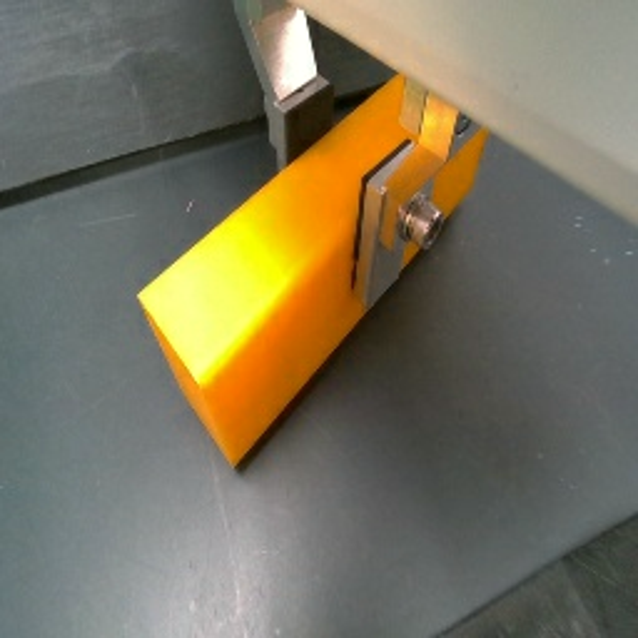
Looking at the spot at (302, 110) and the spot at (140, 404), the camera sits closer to the spot at (302, 110).
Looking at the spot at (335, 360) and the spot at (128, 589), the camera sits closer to the spot at (128, 589).
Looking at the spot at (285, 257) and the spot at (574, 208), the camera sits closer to the spot at (285, 257).
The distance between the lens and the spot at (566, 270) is 7.3 inches.
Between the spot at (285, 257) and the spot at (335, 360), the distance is 2.4 inches.
